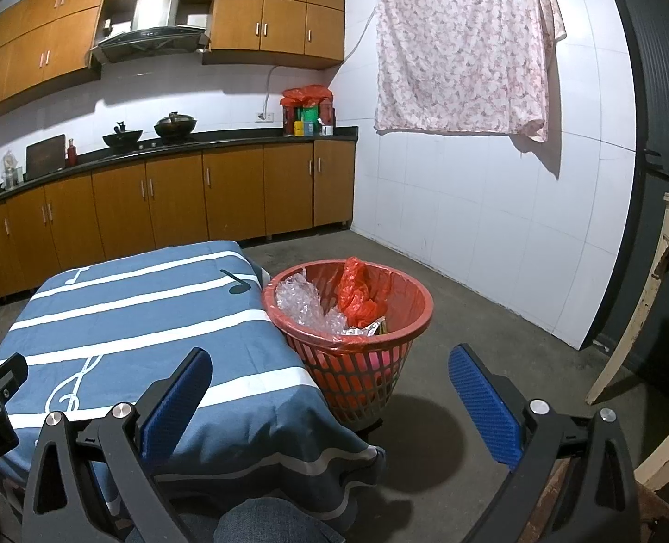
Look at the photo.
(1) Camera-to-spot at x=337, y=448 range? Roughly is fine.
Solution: 309 millimetres
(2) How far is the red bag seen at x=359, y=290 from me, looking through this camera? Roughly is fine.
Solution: 542 millimetres
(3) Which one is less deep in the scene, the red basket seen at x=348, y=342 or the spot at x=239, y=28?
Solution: The red basket seen at x=348, y=342
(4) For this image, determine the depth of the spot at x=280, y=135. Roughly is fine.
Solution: 2252 millimetres
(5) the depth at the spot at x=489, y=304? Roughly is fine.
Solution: 1355 millimetres
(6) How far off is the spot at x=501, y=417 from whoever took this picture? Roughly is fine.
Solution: 69 millimetres
